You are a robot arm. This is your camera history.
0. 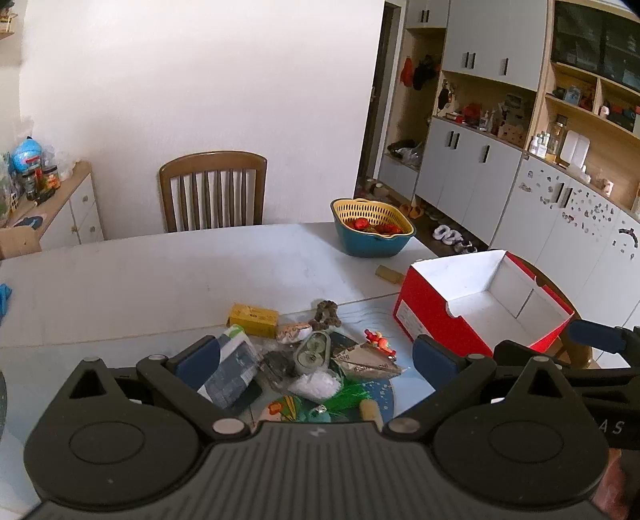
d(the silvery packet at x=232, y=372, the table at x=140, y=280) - 29.5 cm.
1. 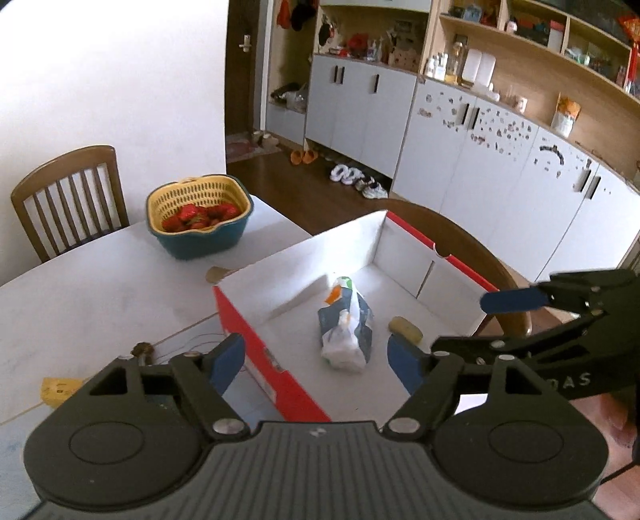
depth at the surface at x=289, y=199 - 207.0 cm.
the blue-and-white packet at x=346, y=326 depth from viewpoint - 31.8 cm.
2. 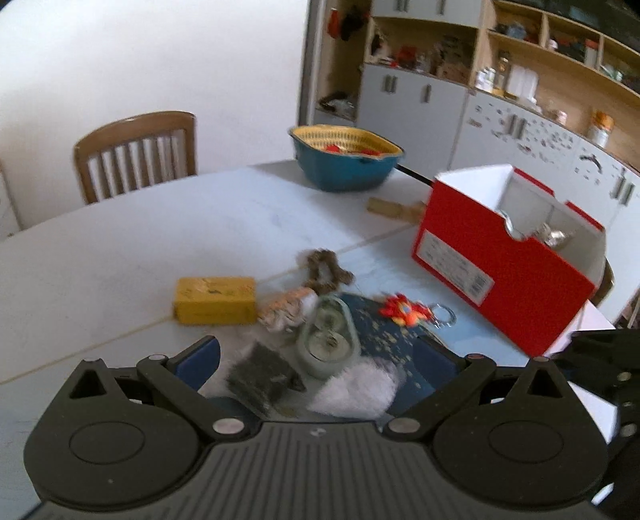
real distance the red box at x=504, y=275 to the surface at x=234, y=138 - 116.6 cm.
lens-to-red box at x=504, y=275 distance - 25.9 cm.
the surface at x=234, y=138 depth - 114.1 cm.
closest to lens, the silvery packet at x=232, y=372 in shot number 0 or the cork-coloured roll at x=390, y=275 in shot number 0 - The silvery packet.
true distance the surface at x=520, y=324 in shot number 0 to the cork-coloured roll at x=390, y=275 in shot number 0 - 30.4 cm.
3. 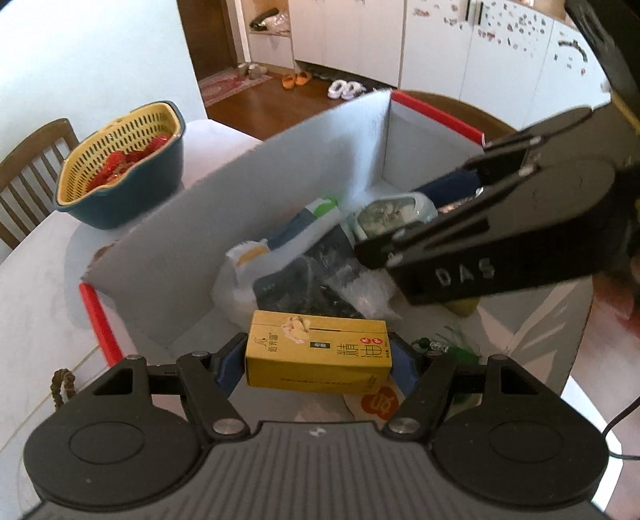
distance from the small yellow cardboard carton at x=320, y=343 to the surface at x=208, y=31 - 299.5 cm.
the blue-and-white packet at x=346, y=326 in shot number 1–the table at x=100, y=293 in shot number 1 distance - 38.3 cm.
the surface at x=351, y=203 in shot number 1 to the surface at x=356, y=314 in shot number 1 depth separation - 176.9 cm.
